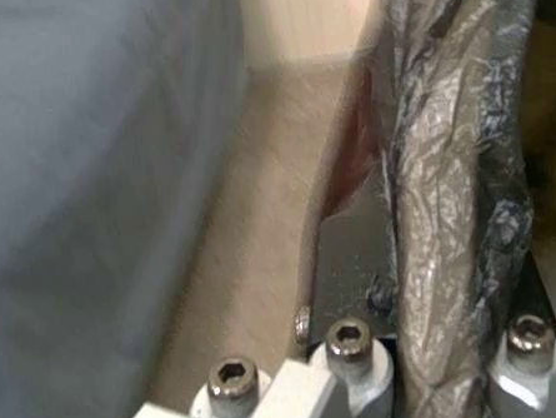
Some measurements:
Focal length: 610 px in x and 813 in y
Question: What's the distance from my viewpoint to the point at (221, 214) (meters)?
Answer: Approximately 0.911 meters

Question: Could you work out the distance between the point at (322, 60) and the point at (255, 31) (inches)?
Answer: Approximately 5.2 inches

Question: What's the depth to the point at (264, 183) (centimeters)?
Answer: Approximately 93.9 centimeters

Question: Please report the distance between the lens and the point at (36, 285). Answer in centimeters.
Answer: Approximately 45.1 centimeters

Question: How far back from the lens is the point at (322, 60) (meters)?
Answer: Approximately 1.151 meters

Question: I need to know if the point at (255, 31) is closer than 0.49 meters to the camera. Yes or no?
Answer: No

